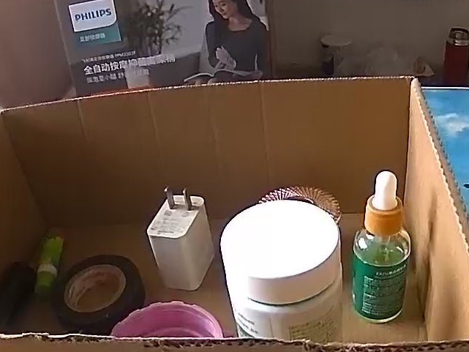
Question: I'm about to grab the green dropper bottle at pixel <383, 243>. How wide is it?
Answer: 3.2 cm wide.

Question: How much distance separates the camera from the box at pixel <86, 170>?
Answer: 39.2 cm or so.

Question: For the log: distance between the white-lidded jar at pixel <281, 249> and the box at pixel <86, 170>?
Answer: Around 23.7 cm.

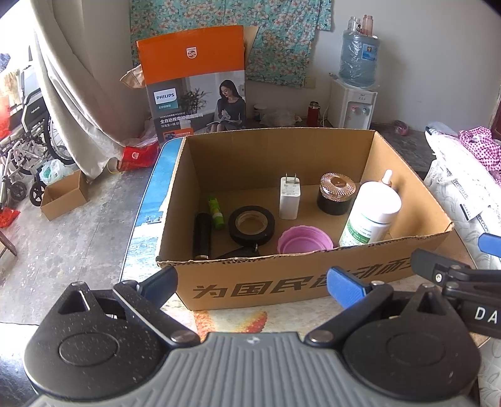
Question: I'm about to grab the white charger plug at pixel <289, 184>. How wide is it?
Answer: 2.8 cm wide.

Question: How much distance separates the camera from the brown cardboard box at pixel <66, 194>?
Answer: 98.6 cm or so.

Question: For the log: distance between the white charger plug at pixel <289, 184> and the brown cardboard box at pixel <66, 194>?
Answer: Around 125.8 cm.

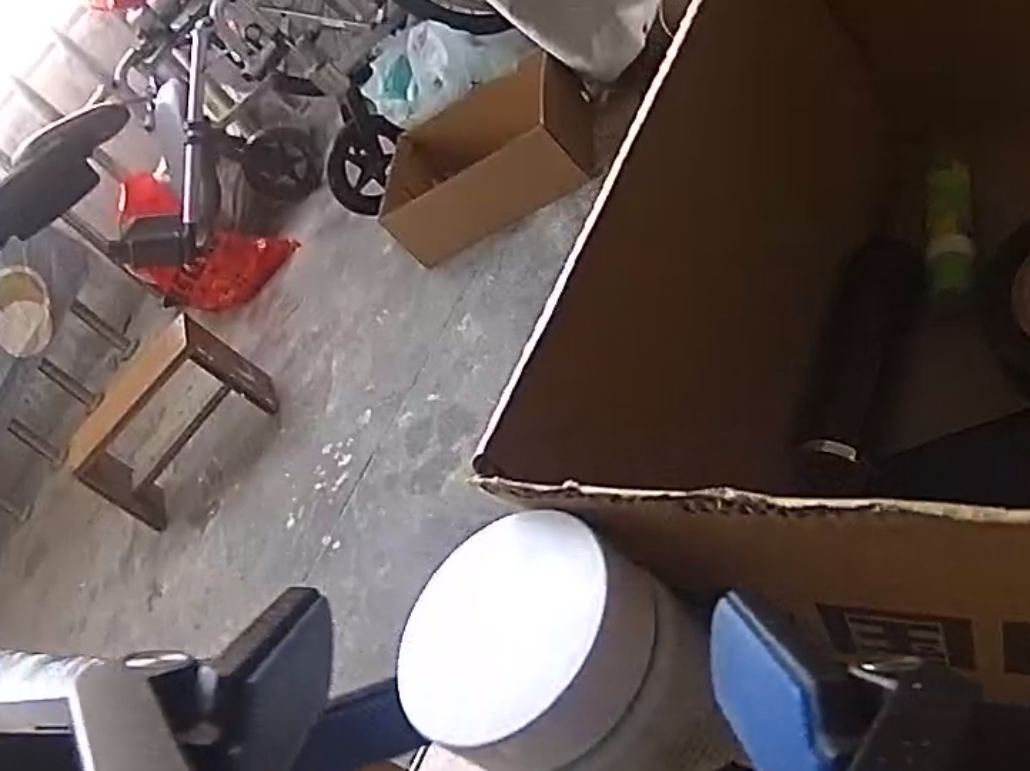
Question: I'm about to grab the box at pixel <531, 118>. How wide is it?
Answer: 34.2 cm wide.

Question: How much distance separates the camera from the box at pixel <531, 118>?
Answer: 154.6 cm or so.

